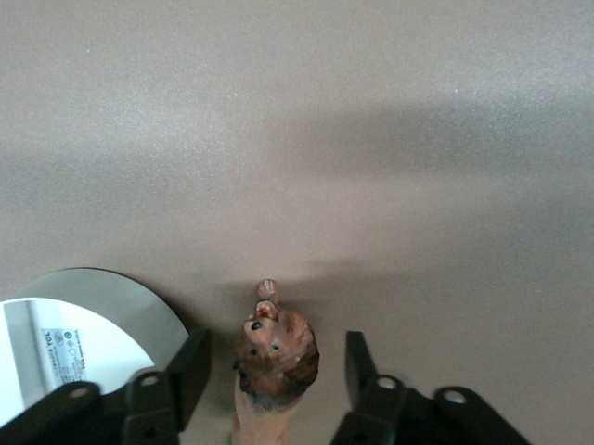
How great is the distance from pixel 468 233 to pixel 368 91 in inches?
3.34

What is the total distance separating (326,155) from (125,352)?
131 mm

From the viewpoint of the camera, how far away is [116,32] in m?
0.164

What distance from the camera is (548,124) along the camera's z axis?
0.164 metres

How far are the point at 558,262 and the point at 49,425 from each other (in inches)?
8.48

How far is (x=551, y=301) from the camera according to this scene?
0.184 meters

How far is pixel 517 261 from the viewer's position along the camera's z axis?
18.0cm

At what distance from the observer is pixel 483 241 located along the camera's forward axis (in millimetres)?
178

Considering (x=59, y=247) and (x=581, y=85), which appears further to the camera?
(x=59, y=247)

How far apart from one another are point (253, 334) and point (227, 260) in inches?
2.79

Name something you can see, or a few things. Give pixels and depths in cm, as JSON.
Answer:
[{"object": "white round disc", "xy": [83, 324], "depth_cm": 16.1}, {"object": "lion statue", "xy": [276, 358], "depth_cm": 11.9}]

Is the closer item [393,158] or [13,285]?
[393,158]

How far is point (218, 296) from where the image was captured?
0.192 metres

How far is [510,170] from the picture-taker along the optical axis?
170mm

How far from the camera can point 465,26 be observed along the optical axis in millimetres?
156

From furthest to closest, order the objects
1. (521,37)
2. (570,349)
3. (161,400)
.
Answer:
(570,349), (521,37), (161,400)

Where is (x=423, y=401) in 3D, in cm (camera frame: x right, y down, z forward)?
(3.9, 5.5, 11.2)

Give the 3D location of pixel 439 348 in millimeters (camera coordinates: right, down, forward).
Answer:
(75, 66, 193)
